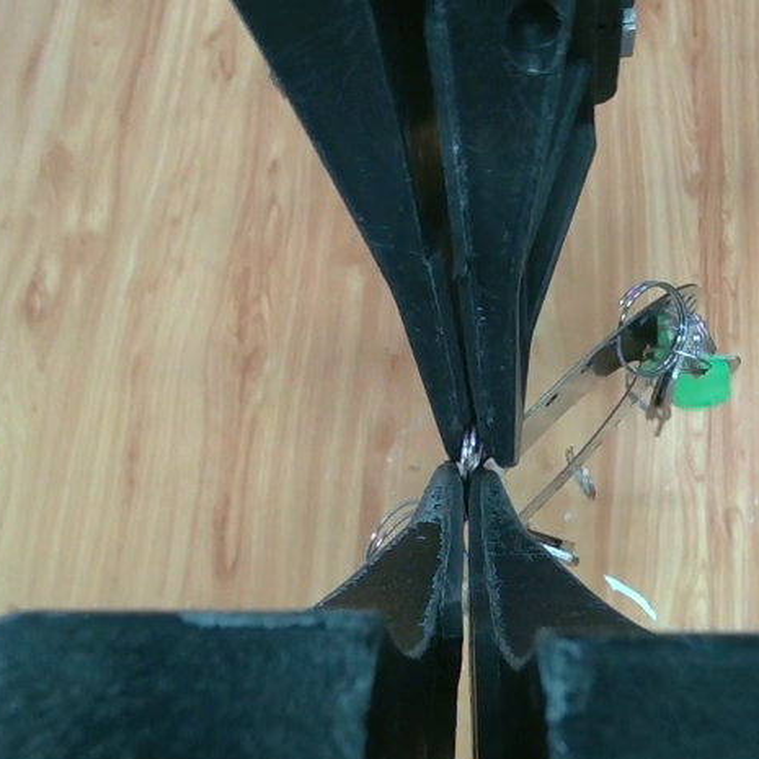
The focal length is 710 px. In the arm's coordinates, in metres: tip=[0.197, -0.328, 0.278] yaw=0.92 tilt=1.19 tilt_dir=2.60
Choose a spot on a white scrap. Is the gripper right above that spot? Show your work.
White scrap: at (622, 588)
Spot straight below the gripper: (591, 561)
Error right in the image ≈ 0.016 m
Error up in the image ≈ -0.014 m
Image right, in the arm's axes = (cos(yaw), sin(yaw)) = (cos(0.92), sin(0.92)) = (0.606, 0.796)
Image up, in the arm's axes = (-sin(yaw), cos(yaw)) = (-0.796, 0.606)
Move = error right · image right + error up · image up = 0.016 · (0.606, 0.796) + (-0.014) · (-0.796, 0.606) = (0.021, 0.004) m
Target = tip + move = (0.197, -0.328) + (0.021, 0.004) = (0.218, -0.324) m
Distance to move = √(0.021² + 0.004²) = 0.021 m
Lined up (within 0.02 m)? 0.021 ≥ 0.02, so no
